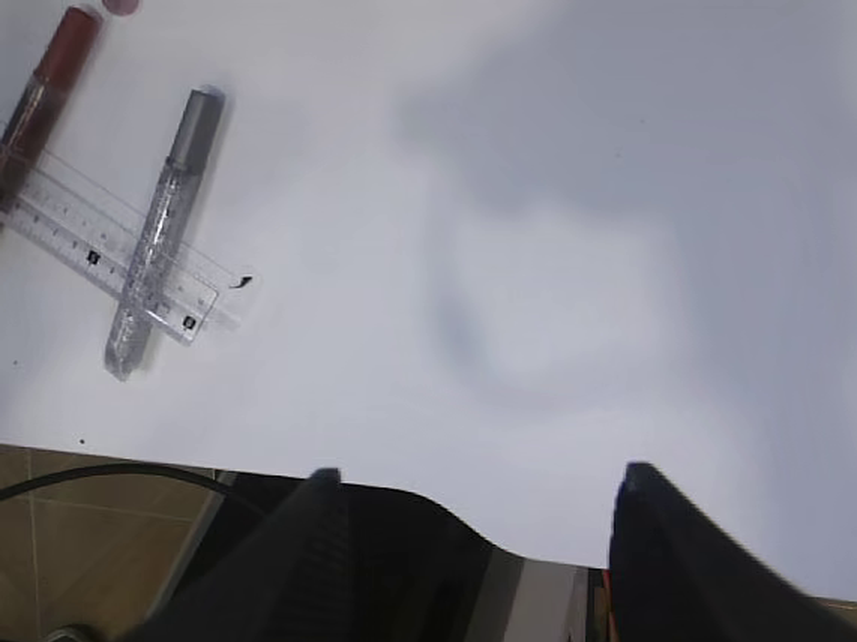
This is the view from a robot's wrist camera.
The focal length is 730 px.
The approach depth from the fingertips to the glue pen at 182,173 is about 21 cm.
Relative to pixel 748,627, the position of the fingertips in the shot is higher.
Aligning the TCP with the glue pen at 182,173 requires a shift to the left.
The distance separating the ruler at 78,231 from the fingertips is 27 cm.
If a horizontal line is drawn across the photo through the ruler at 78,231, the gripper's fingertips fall below it.
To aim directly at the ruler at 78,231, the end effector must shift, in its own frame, down.
